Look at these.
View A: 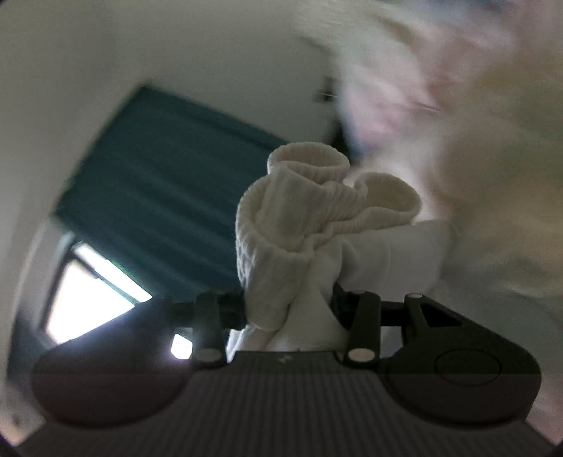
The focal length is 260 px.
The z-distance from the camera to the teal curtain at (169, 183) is 1.75 metres.
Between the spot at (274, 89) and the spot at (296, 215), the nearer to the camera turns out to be the spot at (296, 215).
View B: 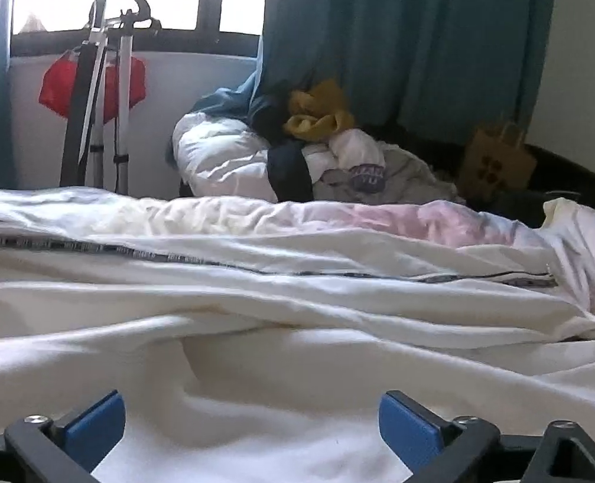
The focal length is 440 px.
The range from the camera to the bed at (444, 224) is 0.80 metres.
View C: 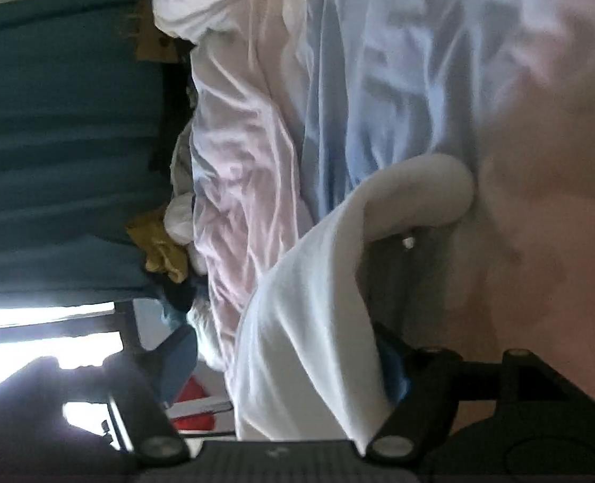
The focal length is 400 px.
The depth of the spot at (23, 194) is 1.36 metres.
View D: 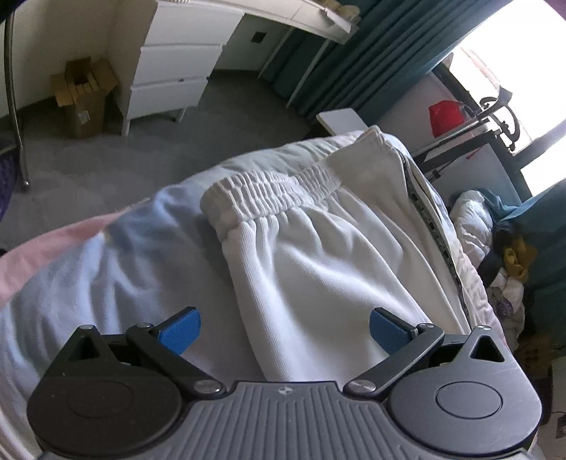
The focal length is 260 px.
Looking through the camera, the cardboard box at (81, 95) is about 0.64 metres away.
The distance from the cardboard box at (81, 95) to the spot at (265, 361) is 1.08 metres.
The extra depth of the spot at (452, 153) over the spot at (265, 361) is 0.60 metres.
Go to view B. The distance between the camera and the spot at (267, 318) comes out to 0.43 metres.
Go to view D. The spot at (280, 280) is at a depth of 0.21 metres.
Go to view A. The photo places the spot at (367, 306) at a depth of 0.08 metres.
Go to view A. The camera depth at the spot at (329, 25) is 0.86 metres.
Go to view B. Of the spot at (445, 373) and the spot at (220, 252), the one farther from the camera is the spot at (220, 252).
